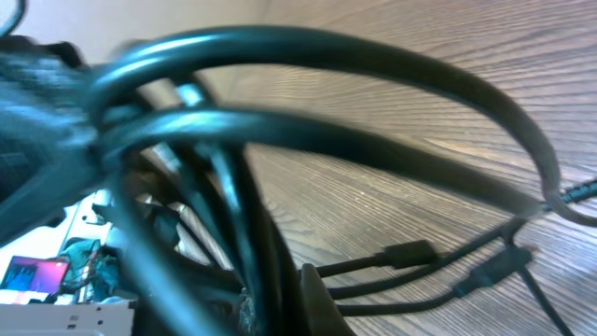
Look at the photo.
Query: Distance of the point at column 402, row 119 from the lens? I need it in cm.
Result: 37.3 cm
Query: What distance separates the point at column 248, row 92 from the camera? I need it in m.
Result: 0.846 m
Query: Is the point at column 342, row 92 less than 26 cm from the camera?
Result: no
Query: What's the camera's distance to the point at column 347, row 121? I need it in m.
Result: 0.457 m
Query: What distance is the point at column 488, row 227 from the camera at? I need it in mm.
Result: 257 mm
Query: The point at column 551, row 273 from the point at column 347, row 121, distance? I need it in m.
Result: 0.301 m
